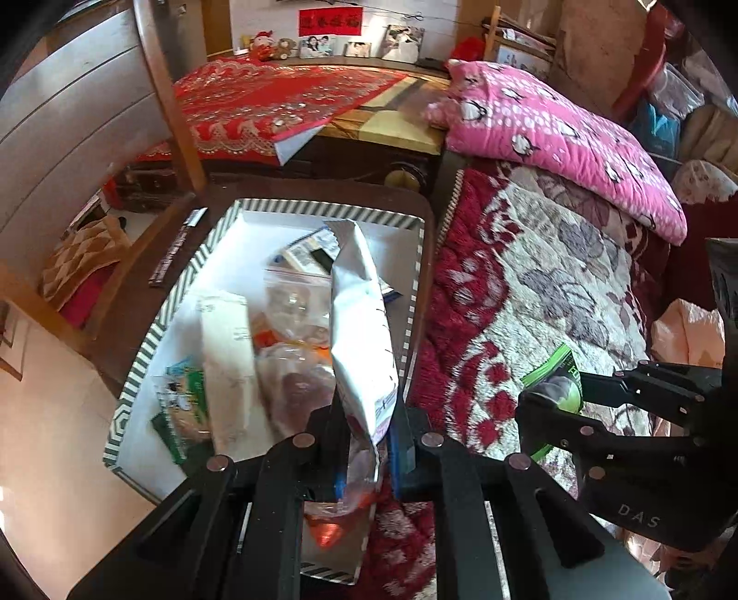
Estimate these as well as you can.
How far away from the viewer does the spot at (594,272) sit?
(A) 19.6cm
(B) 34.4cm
B

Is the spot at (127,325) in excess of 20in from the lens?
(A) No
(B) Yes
A

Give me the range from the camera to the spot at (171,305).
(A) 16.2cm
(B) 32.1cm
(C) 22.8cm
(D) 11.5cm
C

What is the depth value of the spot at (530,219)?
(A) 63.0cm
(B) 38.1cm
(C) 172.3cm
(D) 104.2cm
B

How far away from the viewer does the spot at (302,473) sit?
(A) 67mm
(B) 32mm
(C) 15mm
A

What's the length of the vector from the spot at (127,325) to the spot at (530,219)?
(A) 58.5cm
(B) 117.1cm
A

